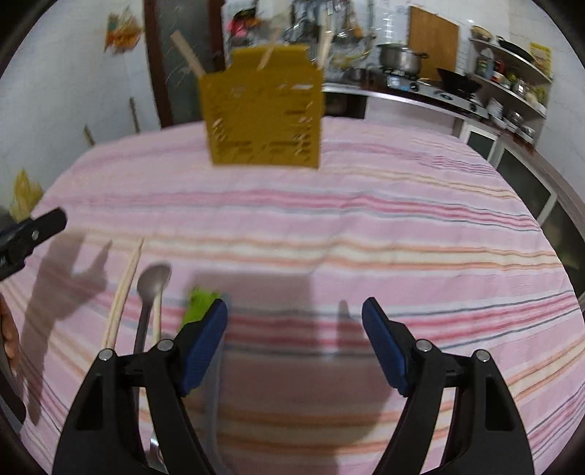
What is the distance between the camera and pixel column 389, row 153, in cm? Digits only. 30.8
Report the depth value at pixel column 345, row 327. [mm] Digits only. 139
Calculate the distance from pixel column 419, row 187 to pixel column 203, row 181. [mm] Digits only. 271
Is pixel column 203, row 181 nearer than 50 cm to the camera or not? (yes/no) yes
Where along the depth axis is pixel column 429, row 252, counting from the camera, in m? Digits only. 0.178
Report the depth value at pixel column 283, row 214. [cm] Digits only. 21.5
